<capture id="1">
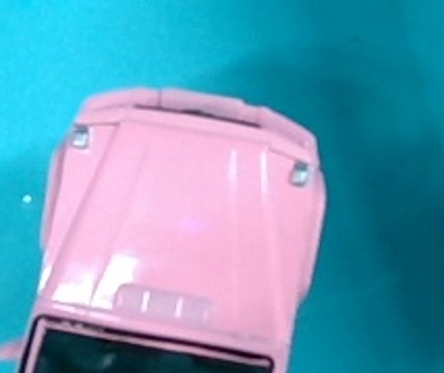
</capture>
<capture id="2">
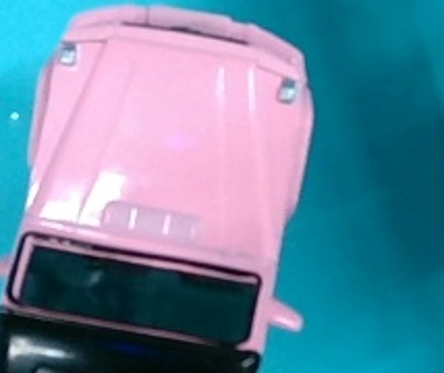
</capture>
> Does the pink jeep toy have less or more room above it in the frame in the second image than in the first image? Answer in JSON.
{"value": "less"}
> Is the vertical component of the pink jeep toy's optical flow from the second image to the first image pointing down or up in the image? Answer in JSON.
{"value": "down"}
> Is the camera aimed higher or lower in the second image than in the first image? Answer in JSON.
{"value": "lower"}
